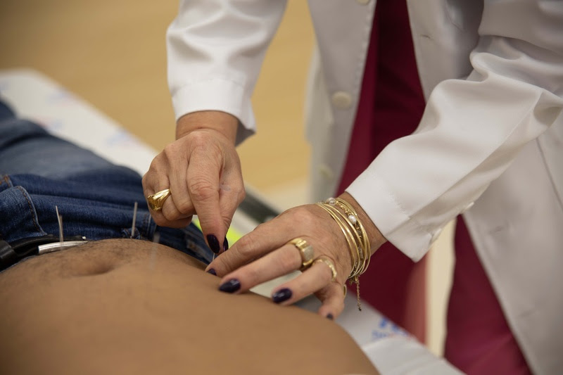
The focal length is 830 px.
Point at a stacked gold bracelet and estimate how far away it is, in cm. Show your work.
Pixel: (352, 237)
Opposite edges: (338, 198), (360, 310)
Apparent size = sqrt((360 - 338)^2 + (310 - 198)^2) = 114 px
Real size: about 9.5 cm
Depth = focal length * real size / apparent size = 830 * 9.5 / 114 = 69.2 cm
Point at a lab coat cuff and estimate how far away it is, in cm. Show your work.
Pixel: (390, 216)
Opposite edges: (356, 179), (425, 253)
Apparent size = sqrt((425 - 356)^2 + (253 - 179)^2) = 101 px
Real size: about 8.6 cm
Depth = focal length * real size / apparent size = 830 * 8.6 / 101 = 70.7 cm
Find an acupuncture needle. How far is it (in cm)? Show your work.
Pixel: (134, 219)
Opposite edges: (131, 238), (136, 202)
Apparent size = sqrt((136 - 131)^2 + (238 - 202)^2) = 36 px
Real size: about 3.3 cm
Depth = focal length * real size / apparent size = 830 * 3.3 / 36 = 76.1 cm
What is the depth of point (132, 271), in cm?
65.2
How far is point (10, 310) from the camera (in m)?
0.630
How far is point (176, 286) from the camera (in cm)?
64.4
